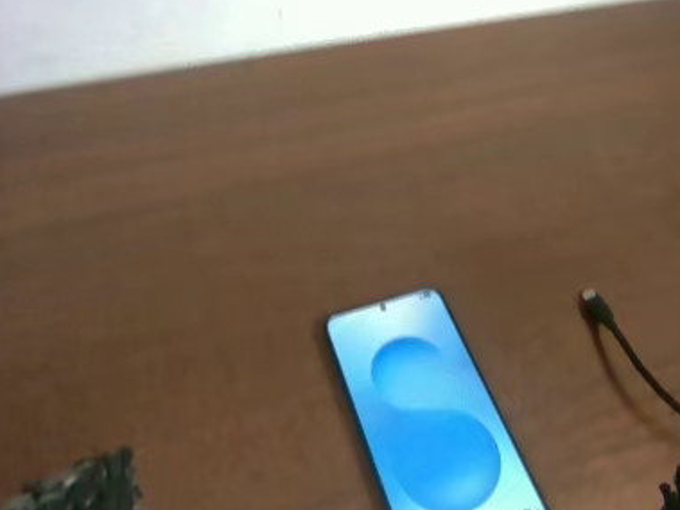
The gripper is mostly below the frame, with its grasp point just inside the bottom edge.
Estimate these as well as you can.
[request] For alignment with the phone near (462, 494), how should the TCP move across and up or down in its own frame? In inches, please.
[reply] Along its own axes, the gripper should go toward the phone by 1.0 in to the right and 6.0 in down.
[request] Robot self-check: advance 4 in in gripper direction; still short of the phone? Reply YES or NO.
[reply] YES
